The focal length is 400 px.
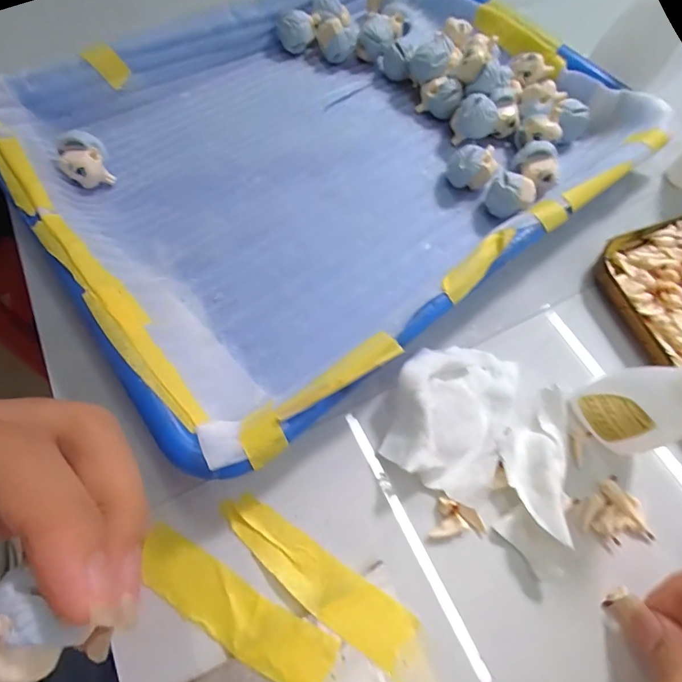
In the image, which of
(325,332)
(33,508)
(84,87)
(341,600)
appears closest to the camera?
(33,508)

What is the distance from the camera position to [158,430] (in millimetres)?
155

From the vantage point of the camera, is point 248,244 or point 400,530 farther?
point 248,244

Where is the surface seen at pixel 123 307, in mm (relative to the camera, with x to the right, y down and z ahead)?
(-94, -15, 173)

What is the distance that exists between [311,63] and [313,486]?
0.276 metres

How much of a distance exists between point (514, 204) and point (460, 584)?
0.607 ft

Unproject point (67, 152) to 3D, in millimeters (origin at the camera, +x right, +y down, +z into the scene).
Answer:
(-146, -101, 208)

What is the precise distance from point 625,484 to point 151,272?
242 mm

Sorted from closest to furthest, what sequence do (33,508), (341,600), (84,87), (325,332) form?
(33,508)
(341,600)
(325,332)
(84,87)

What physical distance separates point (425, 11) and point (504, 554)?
369mm

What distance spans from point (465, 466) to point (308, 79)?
0.259m

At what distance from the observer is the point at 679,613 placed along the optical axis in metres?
0.150

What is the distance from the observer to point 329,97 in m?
0.258

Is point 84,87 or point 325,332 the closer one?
point 325,332

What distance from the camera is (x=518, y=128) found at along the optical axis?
0.248 metres

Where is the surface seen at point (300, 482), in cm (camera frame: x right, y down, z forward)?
(-1.7, 6.0, 17.7)

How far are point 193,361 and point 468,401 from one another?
126 mm

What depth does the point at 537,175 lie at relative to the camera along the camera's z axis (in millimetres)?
229

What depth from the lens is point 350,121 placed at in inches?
9.83

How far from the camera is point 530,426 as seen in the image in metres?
0.191

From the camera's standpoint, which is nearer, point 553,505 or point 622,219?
point 553,505

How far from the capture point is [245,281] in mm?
208

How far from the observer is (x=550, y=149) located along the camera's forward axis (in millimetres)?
229
